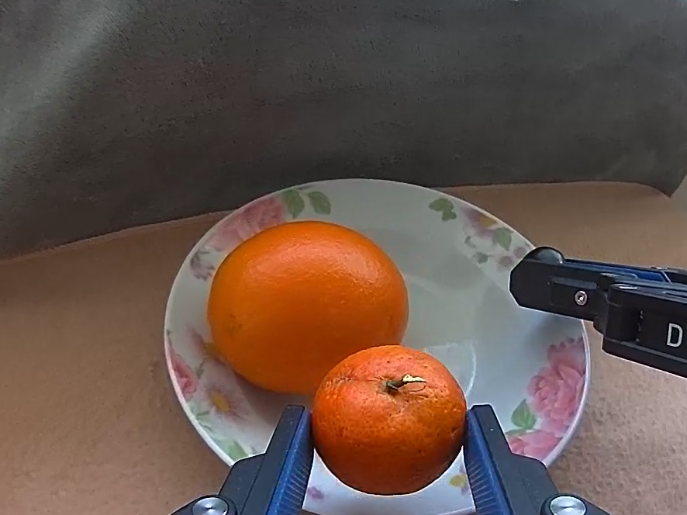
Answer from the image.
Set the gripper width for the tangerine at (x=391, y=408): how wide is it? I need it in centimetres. 3.6
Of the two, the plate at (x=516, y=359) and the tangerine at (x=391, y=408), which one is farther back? plate
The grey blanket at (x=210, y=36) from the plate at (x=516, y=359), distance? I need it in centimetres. 18.8
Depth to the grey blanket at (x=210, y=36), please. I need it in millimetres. 160
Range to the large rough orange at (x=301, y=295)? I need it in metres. 0.155
